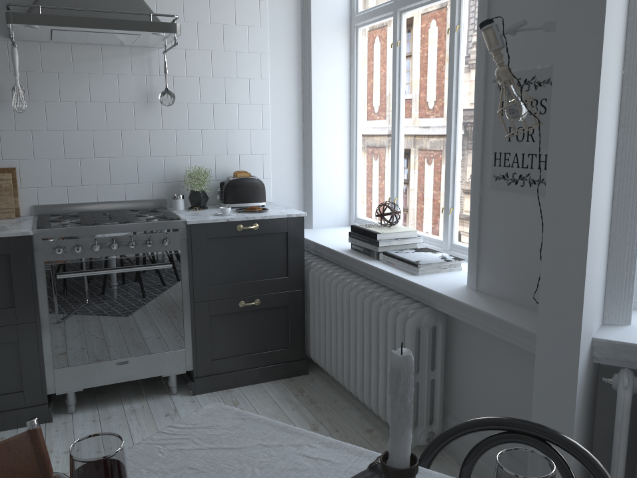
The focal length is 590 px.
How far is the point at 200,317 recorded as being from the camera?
3.41m

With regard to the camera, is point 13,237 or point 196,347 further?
point 196,347

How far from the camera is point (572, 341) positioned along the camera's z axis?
72.2 inches

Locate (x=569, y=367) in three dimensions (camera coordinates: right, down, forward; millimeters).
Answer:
(784, 400, 1850)

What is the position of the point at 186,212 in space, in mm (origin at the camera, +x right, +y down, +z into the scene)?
(-810, -164, 3632)

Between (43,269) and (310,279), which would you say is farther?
(310,279)

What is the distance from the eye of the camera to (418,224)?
3575 millimetres

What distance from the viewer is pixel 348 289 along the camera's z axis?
320cm

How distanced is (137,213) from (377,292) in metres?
1.68

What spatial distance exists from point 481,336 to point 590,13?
139cm

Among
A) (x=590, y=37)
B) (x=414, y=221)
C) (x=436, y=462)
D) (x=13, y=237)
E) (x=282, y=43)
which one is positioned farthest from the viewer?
(x=282, y=43)

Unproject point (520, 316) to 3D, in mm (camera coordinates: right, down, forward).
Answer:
(750, 288, 2202)

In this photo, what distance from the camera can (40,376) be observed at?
10.2 feet

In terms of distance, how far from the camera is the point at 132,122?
12.0 ft

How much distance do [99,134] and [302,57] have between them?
144cm

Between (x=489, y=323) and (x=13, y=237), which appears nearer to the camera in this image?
(x=489, y=323)

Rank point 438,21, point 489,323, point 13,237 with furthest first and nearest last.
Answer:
1. point 438,21
2. point 13,237
3. point 489,323

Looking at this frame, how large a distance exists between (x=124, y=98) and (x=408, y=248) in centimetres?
195

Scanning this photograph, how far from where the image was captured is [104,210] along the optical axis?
366 cm

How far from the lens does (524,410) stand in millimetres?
2368

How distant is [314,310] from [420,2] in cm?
190

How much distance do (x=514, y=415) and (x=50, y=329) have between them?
2311mm

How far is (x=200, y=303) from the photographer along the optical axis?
11.1ft
